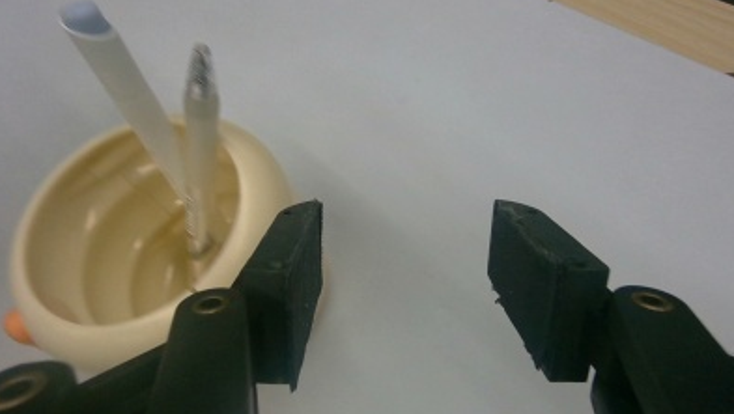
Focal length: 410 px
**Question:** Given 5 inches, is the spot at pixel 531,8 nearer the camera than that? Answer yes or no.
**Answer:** No.

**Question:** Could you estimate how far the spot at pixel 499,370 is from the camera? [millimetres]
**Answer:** 192

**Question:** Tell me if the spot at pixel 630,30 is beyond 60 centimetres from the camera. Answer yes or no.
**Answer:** No.

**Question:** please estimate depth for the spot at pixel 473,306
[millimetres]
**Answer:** 207

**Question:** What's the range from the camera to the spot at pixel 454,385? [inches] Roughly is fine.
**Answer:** 8

